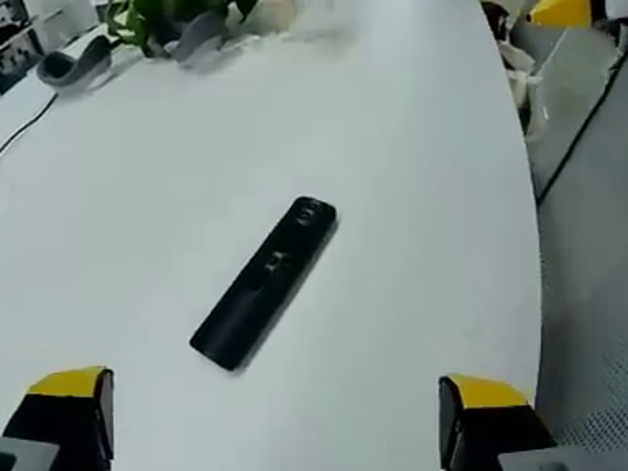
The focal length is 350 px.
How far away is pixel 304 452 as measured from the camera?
0.599ft

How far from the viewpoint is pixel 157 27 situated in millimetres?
489

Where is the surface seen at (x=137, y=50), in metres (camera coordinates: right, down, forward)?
(-0.371, -0.392, 0.591)

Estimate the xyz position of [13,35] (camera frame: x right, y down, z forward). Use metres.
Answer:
(-2.161, -1.422, 1.477)

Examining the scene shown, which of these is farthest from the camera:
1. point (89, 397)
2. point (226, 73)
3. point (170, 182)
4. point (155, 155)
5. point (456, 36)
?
point (456, 36)

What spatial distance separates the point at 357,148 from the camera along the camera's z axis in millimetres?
341

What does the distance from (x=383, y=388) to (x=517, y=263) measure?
14.8 centimetres

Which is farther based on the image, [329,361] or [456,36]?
[456,36]

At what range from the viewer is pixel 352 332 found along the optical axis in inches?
9.04

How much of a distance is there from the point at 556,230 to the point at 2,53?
3.42 metres

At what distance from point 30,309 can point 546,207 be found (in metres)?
0.50

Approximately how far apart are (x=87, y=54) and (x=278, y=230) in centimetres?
51.3

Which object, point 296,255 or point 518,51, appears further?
point 518,51

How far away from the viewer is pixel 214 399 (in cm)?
20.4

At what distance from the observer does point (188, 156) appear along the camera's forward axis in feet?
1.15

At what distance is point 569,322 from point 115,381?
1.121 ft

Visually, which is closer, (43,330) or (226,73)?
(43,330)

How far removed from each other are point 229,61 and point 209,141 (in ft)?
0.70

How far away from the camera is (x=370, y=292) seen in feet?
0.81

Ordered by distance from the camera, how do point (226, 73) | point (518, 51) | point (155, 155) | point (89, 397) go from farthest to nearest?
point (518, 51), point (226, 73), point (155, 155), point (89, 397)

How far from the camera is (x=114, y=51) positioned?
2.014ft

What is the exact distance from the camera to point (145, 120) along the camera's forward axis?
1.331 feet

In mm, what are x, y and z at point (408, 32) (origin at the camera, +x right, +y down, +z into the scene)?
(180, -361, 533)
